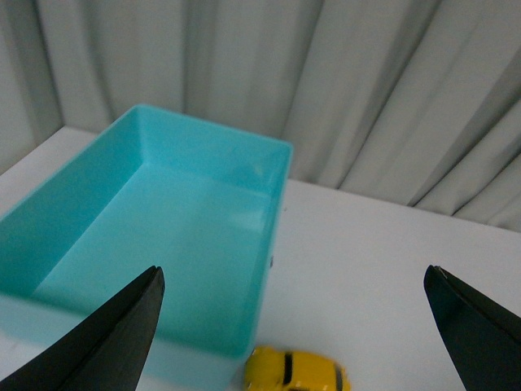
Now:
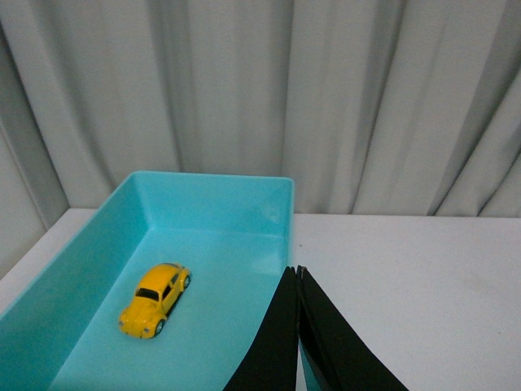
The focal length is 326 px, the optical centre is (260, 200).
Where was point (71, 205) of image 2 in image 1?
[65, 123]
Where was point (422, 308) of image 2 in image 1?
[381, 287]
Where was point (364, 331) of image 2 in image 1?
[325, 297]
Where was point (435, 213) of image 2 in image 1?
[414, 205]
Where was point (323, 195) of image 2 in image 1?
[316, 166]
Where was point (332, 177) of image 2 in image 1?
[329, 151]
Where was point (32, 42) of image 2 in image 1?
out of view
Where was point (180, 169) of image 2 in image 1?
[183, 111]
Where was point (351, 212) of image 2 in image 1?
[339, 187]
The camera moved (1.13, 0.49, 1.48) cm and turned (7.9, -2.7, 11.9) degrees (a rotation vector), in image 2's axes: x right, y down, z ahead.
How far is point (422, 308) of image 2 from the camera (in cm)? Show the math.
Match in image 1: (381, 287)
Lens distortion: small
Corrected for the turn = (381, 287) rotated by (-7.9, 2.7, -11.9) degrees = (426, 308)
Shift in x = 426 - 422 = 4 px, too small to triangulate
Depth by eye ≈ 40.7 cm
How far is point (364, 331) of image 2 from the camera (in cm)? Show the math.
Match in image 1: (325, 297)
Lens distortion: small
Corrected for the turn = (325, 297) rotated by (-7.9, 2.7, -11.9) degrees = (369, 331)
Shift in x = 369 - 364 = 5 px, too small to triangulate
Depth by eye ≈ 37.7 cm
